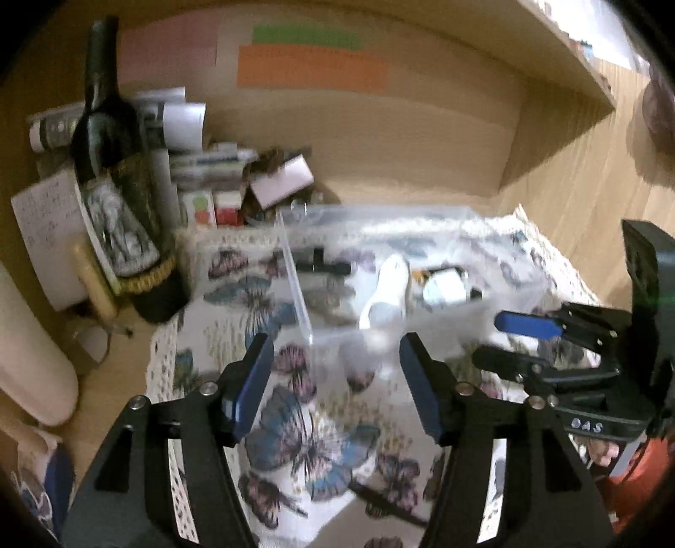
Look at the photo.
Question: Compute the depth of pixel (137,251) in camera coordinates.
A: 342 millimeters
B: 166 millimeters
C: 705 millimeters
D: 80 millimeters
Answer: B

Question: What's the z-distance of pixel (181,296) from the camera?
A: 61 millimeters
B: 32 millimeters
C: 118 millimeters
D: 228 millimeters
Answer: D

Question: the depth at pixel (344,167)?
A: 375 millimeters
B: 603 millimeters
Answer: A

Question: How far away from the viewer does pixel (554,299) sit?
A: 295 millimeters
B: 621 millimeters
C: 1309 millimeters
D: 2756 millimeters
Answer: A

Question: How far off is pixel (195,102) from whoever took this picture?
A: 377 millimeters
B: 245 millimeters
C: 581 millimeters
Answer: B

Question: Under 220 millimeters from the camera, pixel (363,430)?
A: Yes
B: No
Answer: A

